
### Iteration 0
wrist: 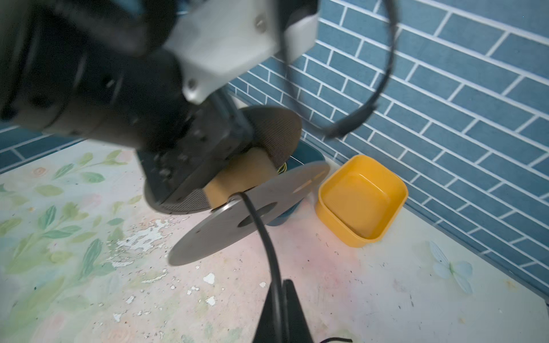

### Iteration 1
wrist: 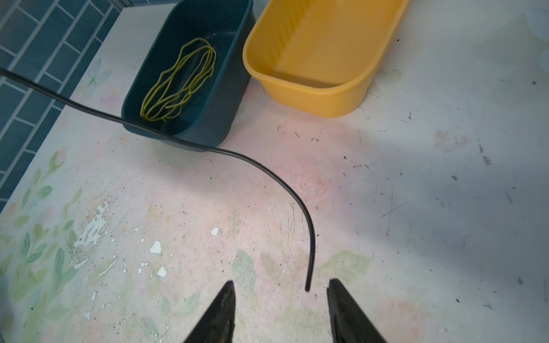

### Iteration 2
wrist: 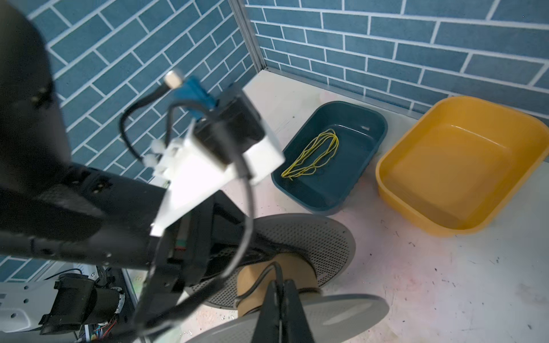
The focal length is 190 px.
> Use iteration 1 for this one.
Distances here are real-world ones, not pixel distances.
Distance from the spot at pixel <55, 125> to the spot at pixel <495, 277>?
Best guess: 32.7 inches.
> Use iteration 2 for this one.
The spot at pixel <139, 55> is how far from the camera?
20.3 inches from the camera.
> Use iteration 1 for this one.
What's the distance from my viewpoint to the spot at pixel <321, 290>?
The camera is 8.0 inches from the spot at pixel <321, 290>.
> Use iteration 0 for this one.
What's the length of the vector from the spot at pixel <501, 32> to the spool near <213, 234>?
Best guess: 20.8 inches.
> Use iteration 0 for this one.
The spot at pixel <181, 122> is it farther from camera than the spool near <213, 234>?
No.
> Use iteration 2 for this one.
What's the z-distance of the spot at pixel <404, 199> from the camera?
Somewhere near 14.5 inches.
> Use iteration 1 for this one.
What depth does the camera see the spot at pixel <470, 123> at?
The camera is 8.0 inches from the spot at pixel <470, 123>.
